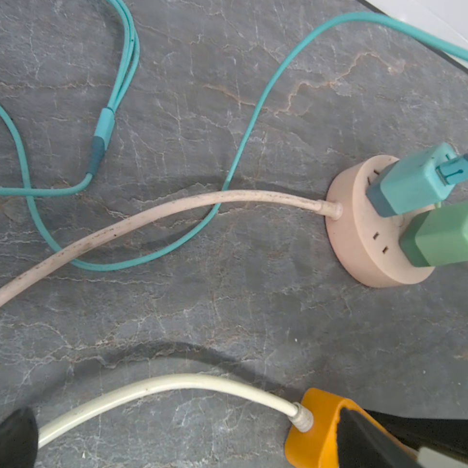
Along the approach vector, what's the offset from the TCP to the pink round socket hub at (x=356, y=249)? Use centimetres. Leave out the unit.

15.5

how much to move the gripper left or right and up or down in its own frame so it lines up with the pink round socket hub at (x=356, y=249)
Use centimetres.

right by 13.2 / down by 3.1

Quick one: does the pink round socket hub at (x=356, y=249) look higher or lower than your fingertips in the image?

higher

